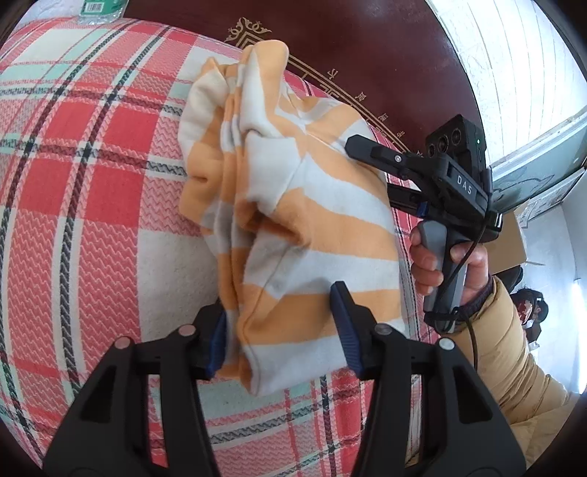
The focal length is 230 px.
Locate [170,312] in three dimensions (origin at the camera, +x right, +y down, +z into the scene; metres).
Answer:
(-0.058, 0.042, 0.100)

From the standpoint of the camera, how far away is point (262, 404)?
0.346 ft

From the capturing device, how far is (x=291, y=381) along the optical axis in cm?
9.0

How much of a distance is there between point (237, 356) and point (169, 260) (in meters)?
0.06

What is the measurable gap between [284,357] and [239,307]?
0.03 meters

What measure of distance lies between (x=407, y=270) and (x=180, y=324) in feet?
0.92

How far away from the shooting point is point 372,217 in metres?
0.16

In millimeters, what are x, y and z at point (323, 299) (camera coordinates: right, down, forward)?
(20, 36, 114)

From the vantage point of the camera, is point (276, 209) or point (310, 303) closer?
point (276, 209)

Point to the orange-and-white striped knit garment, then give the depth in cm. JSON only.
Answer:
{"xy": [301, 219], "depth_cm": 8.8}

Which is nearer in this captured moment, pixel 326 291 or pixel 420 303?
pixel 326 291

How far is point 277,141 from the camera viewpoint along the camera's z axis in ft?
0.34

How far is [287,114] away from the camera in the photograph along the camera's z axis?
130mm

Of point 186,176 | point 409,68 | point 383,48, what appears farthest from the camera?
point 409,68

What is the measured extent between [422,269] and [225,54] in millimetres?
310

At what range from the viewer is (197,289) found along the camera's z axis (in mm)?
113

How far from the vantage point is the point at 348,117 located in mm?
205

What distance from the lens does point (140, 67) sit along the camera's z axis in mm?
122
